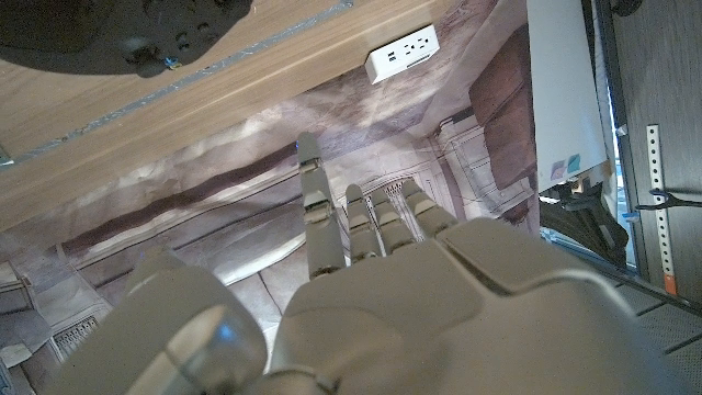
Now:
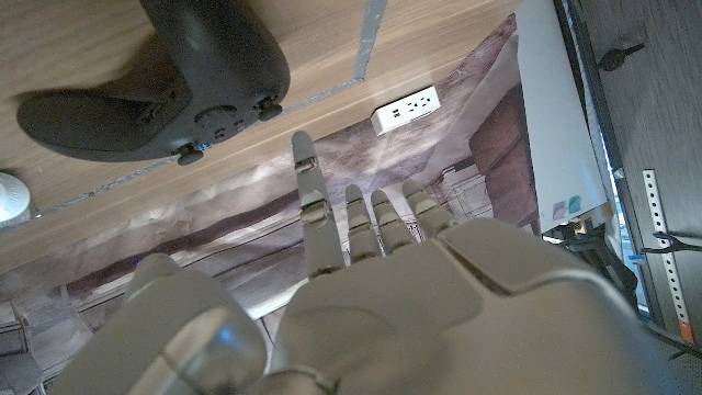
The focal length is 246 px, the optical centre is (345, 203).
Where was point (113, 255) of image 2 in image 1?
[105, 214]
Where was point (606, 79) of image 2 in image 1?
[619, 26]
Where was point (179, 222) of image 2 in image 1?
[169, 180]
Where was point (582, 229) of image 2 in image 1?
[580, 189]
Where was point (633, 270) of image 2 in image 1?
[625, 228]
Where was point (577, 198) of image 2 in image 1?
[577, 156]
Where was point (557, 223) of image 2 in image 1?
[555, 182]
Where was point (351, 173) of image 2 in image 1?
[345, 126]
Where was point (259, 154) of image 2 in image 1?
[246, 103]
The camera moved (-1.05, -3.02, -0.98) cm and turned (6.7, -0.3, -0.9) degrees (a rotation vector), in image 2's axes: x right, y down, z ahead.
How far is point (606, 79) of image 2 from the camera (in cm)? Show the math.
In image 1: (619, 26)
Lens distortion: small, but non-square pixels can throw off triangulation
Estimated depth ≈ 130.0 cm
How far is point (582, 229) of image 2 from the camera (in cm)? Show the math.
In image 1: (580, 189)
Lens distortion: small
Corrected for the turn = (580, 189) rotated by (-6.7, 0.3, 0.9) degrees = (583, 222)
Shift in y = 222 - 229 = -7 px, too small to triangulate
Estimated depth ≈ 164.9 cm
